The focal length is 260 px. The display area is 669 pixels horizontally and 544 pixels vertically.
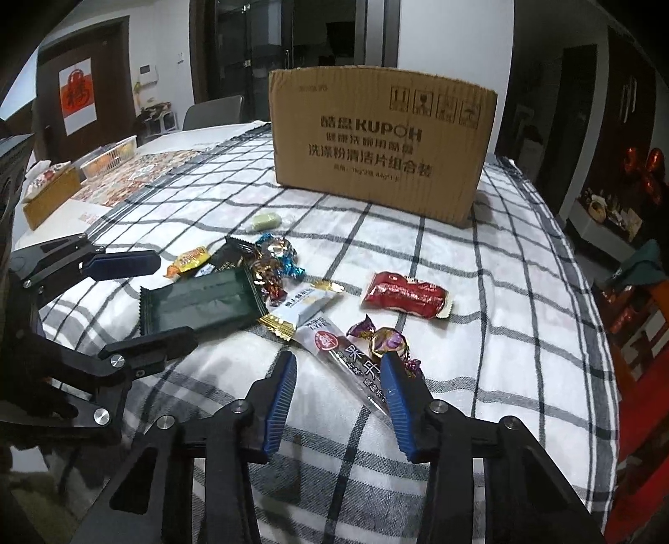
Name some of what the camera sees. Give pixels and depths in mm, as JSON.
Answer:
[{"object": "purple candy", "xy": [389, 339], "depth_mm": 141}, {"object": "white-and-gold wafer packet", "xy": [305, 307], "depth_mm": 158}, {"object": "box", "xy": [381, 142], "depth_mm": 219}, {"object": "patterned mat", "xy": [138, 175], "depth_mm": 436}, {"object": "red packet", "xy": [406, 295], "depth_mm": 163}, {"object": "green packet", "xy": [201, 301], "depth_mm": 156}]

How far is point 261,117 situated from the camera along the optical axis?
1.542m

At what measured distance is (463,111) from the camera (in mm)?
164

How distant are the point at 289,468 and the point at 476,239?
0.256 metres

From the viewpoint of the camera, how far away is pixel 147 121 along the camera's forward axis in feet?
4.487

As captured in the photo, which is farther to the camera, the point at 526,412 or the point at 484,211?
the point at 484,211

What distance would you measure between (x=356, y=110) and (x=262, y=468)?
285mm

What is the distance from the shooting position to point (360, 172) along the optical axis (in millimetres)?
253

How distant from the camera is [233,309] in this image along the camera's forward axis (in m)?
0.158

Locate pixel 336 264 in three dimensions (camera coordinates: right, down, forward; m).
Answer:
(-0.002, -0.019, 0.207)

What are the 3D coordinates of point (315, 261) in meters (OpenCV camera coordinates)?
(-0.019, -0.022, 0.209)

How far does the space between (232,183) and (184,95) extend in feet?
6.920

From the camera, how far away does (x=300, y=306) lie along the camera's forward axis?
0.159 metres

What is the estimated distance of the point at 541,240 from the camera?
249mm

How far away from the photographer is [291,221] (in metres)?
0.250

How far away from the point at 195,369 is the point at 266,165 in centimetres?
34.0

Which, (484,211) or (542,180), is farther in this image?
(542,180)

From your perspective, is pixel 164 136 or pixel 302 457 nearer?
pixel 302 457
